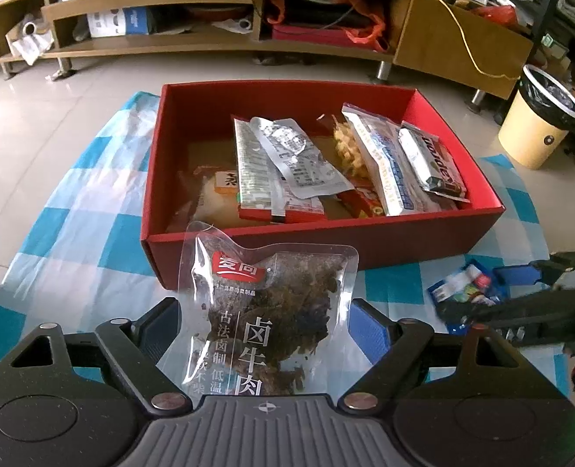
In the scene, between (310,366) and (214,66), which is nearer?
(310,366)

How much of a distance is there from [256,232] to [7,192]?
0.80 metres

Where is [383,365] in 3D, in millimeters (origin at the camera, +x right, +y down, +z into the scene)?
(24, 33, 75)

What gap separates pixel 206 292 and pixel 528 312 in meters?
0.19

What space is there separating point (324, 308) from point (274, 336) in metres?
0.03

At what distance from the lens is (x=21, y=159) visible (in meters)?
0.66

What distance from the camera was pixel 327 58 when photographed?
1.04 meters

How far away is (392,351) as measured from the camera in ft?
0.27

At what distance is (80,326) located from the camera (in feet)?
0.68

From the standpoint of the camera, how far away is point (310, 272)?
0.505 feet

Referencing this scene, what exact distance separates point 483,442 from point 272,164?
226 mm

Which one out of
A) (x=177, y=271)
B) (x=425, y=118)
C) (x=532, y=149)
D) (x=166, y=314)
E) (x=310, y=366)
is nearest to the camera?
(x=166, y=314)

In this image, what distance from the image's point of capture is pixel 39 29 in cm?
73.5

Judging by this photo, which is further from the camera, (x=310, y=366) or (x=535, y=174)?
(x=535, y=174)

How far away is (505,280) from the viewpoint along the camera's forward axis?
10.08 inches

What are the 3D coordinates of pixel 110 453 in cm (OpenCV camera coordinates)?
(-2.9, 3.8, 4.0)

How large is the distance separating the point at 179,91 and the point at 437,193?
25.7 cm

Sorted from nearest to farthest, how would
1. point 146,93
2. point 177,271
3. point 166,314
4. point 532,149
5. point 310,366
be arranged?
point 166,314 → point 310,366 → point 177,271 → point 146,93 → point 532,149

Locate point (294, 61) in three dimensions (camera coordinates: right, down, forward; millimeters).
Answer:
(32, -573, 986)

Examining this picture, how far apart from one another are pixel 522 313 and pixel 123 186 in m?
0.34

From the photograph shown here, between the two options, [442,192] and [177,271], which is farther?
[442,192]

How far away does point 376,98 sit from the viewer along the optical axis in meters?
0.34

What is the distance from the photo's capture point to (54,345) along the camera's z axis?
6.9 cm
